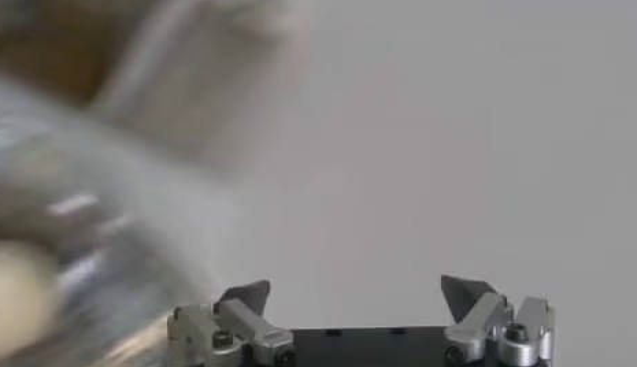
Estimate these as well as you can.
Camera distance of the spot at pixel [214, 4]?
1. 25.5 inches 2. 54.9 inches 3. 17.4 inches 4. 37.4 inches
4
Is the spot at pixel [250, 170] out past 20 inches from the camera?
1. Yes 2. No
1
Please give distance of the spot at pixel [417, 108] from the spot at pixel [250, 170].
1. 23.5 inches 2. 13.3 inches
2
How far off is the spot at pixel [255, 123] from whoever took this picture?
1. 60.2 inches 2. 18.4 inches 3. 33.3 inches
3
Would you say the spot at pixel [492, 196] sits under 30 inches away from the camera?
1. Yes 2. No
1
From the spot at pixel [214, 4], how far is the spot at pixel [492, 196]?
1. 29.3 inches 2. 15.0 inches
1
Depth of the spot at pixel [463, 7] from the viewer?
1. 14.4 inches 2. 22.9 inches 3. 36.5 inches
2
